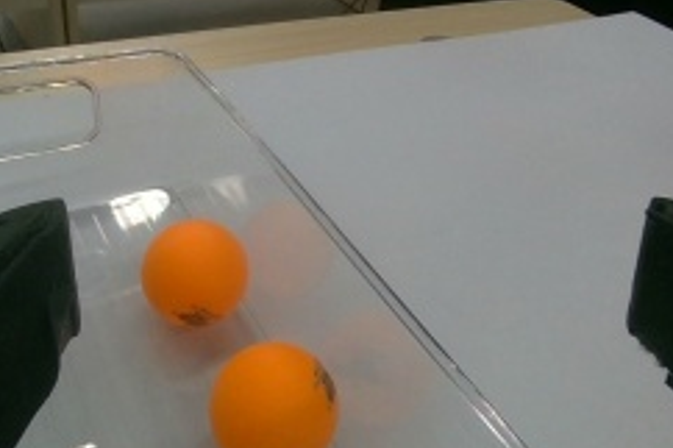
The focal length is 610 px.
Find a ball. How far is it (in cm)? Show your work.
Location: (196, 274)
Edges: (143, 272), (248, 272)
Size in the image = 248 − 143 = 105 px
True size ≈ 3.9 cm
Depth = focal length × true size / size in the image = 610 × 3.9 / 105 = 22.7 cm
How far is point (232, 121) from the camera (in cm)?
22.3
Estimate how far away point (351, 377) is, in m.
0.235
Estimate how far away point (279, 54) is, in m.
0.491
